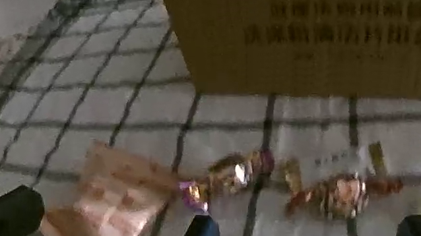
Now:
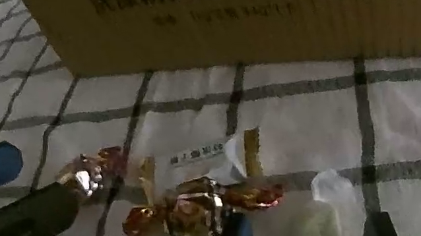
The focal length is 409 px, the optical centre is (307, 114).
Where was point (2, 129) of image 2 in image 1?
[122, 129]
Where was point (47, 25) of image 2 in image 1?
[189, 46]
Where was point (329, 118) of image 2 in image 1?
out of view
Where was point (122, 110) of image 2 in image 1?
[254, 123]
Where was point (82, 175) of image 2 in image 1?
[239, 169]
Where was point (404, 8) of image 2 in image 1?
out of view
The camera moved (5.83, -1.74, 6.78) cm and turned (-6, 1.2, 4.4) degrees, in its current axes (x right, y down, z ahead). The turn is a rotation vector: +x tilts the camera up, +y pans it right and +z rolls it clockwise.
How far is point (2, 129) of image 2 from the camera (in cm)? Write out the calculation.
In image 1: (122, 129)
Lens distortion: too large to triangulate
Estimated depth ≈ 21.8 cm
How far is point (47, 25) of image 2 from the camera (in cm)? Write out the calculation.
In image 1: (189, 46)
Lens distortion: too large to triangulate
Estimated depth ≈ 19.5 cm
